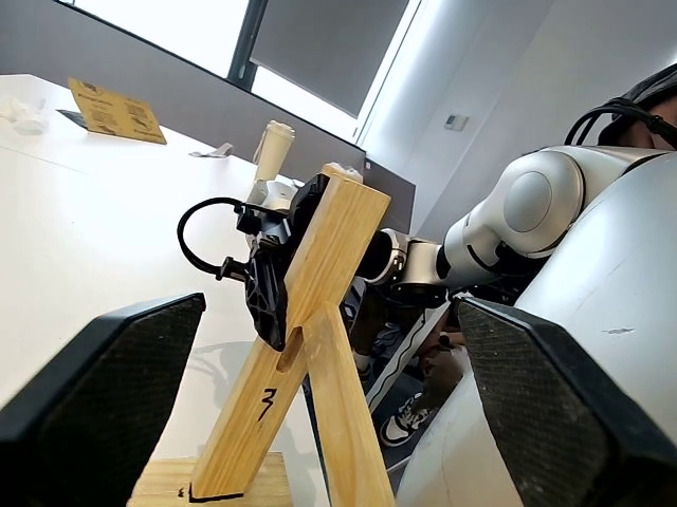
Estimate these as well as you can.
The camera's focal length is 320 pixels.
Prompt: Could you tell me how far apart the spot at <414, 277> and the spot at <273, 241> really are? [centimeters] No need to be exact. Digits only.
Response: 19

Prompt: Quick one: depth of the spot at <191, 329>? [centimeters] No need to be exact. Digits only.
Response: 9

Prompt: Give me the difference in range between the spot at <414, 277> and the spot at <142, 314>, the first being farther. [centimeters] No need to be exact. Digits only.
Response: 28

